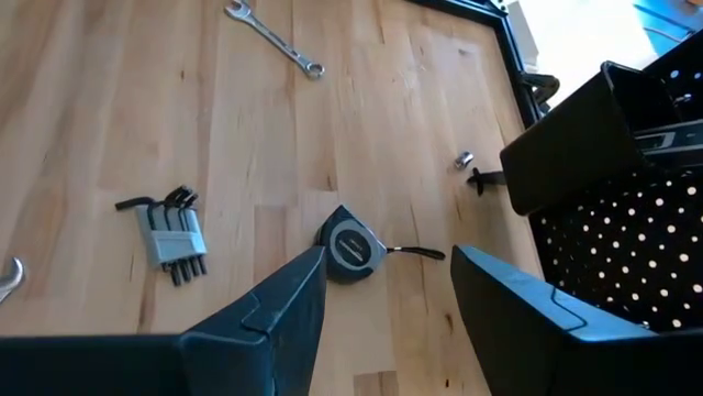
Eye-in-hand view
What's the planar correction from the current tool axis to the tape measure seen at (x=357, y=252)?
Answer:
To line the gripper up with the tape measure seen at (x=357, y=252) in its own frame, it should move 0.5 inches left and 4.2 inches down.
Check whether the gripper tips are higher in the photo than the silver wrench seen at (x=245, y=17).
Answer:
No.
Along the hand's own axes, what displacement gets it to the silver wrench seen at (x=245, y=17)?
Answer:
The end effector reaches the silver wrench seen at (x=245, y=17) with its fingertips after moving 5.8 inches left, 4.4 inches up and 14.9 inches forward.
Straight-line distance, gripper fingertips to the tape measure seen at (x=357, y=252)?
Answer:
From the fingertips, the distance to the tape measure seen at (x=357, y=252) comes to 8.8 inches.
